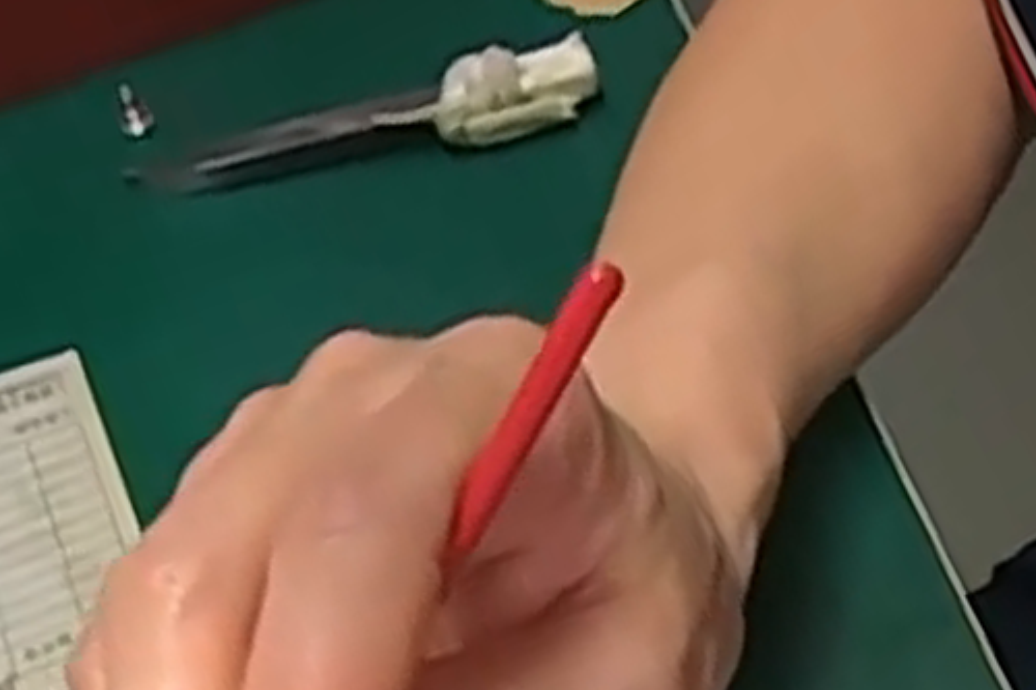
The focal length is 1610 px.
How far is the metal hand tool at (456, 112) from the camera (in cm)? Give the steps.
Edge pixels: (137, 183), (583, 35)
Real span across the line of sight: about 10.6 cm
Span in the image = sqrt((583 - 137)^2 + (183 - 35)^2) = 470 px
Distance from the camera = focal length * real span / span in the image = 1610 * 10.6 / 470 = 36.3 cm
